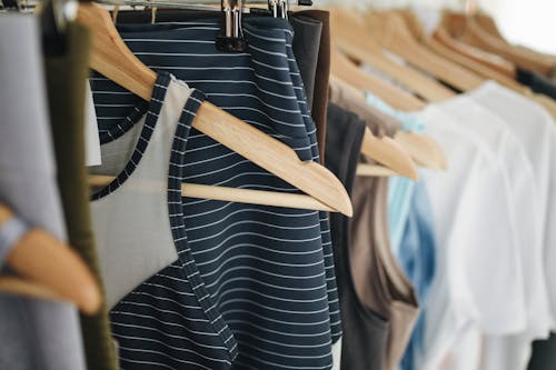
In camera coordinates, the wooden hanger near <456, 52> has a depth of 120.3 centimetres.
